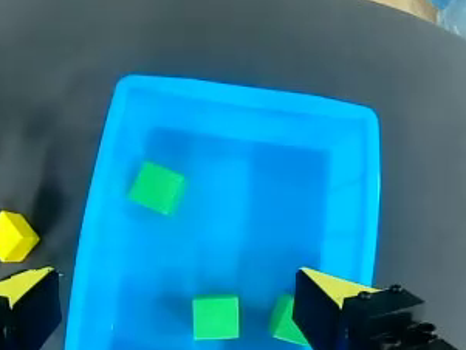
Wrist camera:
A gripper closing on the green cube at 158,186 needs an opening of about 3.3 centimetres.
